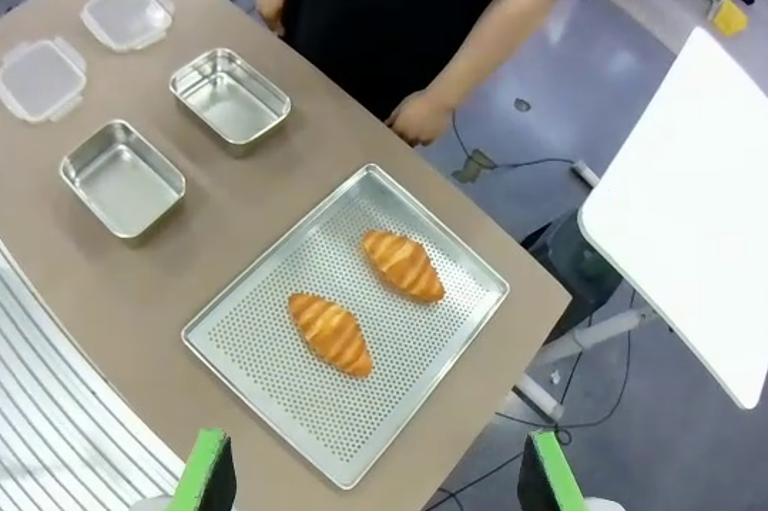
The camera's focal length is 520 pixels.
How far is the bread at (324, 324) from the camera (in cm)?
70.5
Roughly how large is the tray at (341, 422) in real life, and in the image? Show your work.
Real size ≈ 31.0 cm
Edges: (271, 247), (430, 392)
Size in the image = √((430 - 271)² + (392 - 247)²) = 215 px
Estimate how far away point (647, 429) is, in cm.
182.3
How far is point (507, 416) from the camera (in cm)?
171.5
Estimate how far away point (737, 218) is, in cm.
106.6
